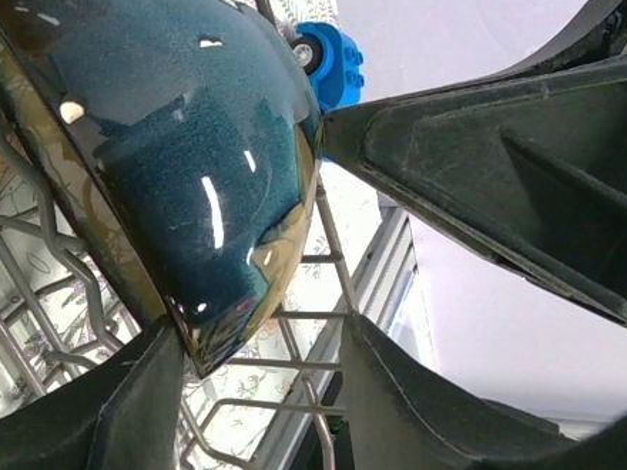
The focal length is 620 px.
How far past the fingertips, in the pointing direction, is the dark blue bowl at (163, 104)? Roughly is fine. Tell me briefly.
Answer: Estimated 21 mm.
For the next grasp on the dark blue bowl at (163, 104), shift left or shift right? Tell me briefly.
Answer: Left, that's it.
